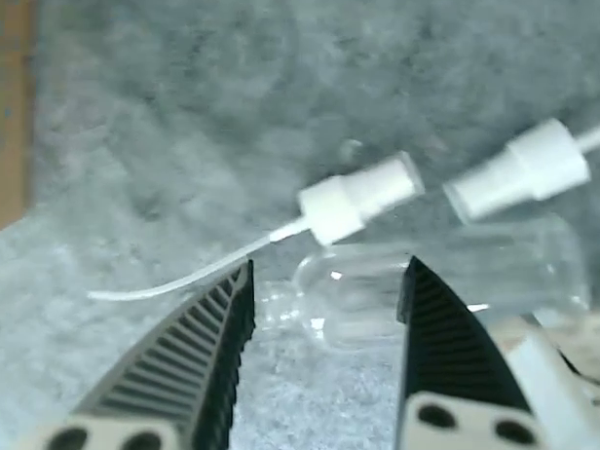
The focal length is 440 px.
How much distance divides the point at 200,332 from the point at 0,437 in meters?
0.242

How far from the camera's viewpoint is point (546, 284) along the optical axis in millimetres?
184

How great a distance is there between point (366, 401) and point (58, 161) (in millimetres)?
183

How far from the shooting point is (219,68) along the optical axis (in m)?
0.176

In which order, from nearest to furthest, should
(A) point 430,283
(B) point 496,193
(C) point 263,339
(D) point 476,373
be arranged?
(D) point 476,373 < (A) point 430,283 < (B) point 496,193 < (C) point 263,339

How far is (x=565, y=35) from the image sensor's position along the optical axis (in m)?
0.157

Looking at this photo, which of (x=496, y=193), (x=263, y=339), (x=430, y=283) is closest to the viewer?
(x=430, y=283)

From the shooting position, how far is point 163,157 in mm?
190

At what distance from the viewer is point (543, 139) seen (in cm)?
15.6

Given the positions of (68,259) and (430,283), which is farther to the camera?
(68,259)

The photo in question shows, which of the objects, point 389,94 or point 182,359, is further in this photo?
point 389,94

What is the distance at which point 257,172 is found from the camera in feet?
0.610

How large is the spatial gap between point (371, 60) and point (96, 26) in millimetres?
111

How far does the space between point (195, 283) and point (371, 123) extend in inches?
4.25

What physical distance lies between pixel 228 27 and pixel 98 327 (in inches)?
6.14

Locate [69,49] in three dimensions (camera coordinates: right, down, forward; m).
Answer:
(-0.095, -0.073, 0.182)

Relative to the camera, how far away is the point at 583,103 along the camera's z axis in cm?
16.2

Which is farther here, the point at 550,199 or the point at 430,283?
the point at 550,199

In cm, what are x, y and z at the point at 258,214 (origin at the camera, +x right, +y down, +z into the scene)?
(-1.8, -0.4, 19.1)

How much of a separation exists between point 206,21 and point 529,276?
16.6 centimetres

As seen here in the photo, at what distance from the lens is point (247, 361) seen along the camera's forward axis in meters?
0.216

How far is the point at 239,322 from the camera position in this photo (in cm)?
11.4

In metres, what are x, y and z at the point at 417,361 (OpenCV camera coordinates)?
(0.024, 0.028, 0.090)
